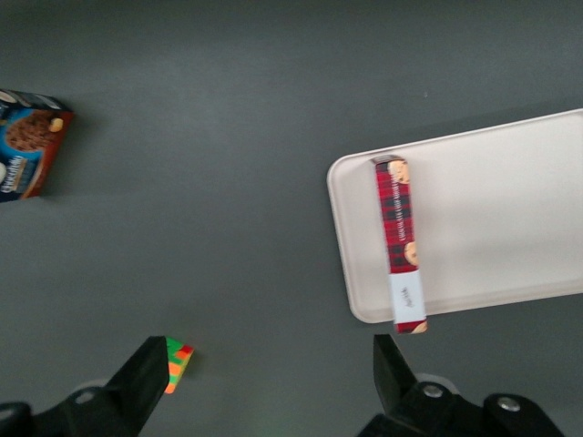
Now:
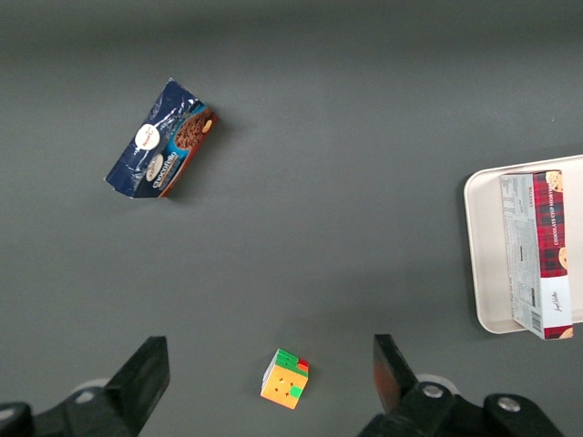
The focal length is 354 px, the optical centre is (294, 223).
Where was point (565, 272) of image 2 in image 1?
[414, 268]
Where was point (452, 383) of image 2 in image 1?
[331, 368]
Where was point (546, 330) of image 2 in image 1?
[398, 326]
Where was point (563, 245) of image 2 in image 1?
[411, 240]
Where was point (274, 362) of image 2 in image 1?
hidden
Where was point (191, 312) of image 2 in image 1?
[80, 302]
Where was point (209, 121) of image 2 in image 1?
[58, 120]
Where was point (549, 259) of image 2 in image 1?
[396, 255]
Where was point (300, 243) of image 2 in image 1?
[170, 236]
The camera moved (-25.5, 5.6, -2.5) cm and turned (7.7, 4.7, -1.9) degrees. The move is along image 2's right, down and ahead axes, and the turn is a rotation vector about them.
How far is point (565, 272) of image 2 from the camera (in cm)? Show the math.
Same point in image 1: (414, 268)
Lens distortion: small
Corrected for the turn = (414, 268) rotated by (-7.7, -4.7, 1.9) degrees = (383, 319)
Shift in x = 383 - 565 = -182 px
Pixels from centre = 383 - 294 = 89 px
Depth = (focal length × move right - pixels from centre × move ahead) / shift = (354 × (-25.5) - 89 × (-2.5)) / (-182) = (-9027 - (-222.5)) / (-182) = -8804.5 / (-182) = 48.4 cm
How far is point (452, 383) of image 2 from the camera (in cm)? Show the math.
Same point in image 1: (331, 368)
Lens distortion: small
Corrected for the turn = (331, 368) rotated by (-7.7, -4.7, 1.9) degrees = (297, 427)
Shift in x = 297 - 452 = -155 px
Pixels from centre = 297 - 294 = 3 px
Depth = (focal length × move right - pixels from centre × move ahead) / shift = (354 × (-25.5) - 3 × (-2.5)) / (-155) = (-9027 - (-7.5)) / (-155) = -9019.5 / (-155) = 58.2 cm
